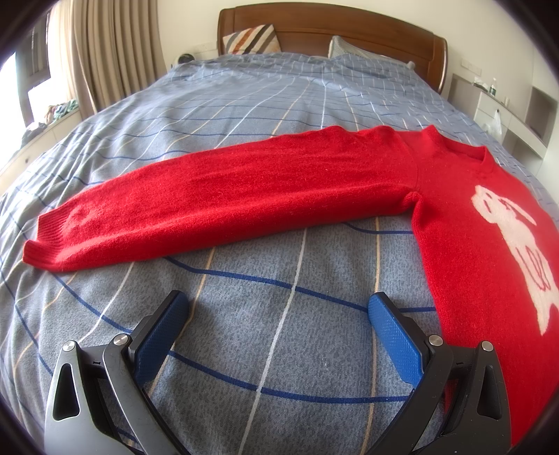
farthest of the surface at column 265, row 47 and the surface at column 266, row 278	surface at column 265, row 47
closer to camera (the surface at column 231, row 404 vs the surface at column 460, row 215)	surface at column 231, row 404
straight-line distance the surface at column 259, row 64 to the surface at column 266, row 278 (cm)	108.9
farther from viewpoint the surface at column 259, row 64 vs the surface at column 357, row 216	surface at column 259, row 64
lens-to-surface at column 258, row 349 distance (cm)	7.8
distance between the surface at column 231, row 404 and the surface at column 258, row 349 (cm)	2.6
